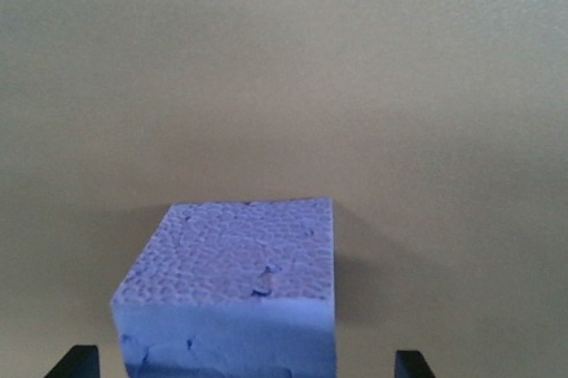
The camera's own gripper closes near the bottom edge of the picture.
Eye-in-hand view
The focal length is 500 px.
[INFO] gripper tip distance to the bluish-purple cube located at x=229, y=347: 41 millimeters
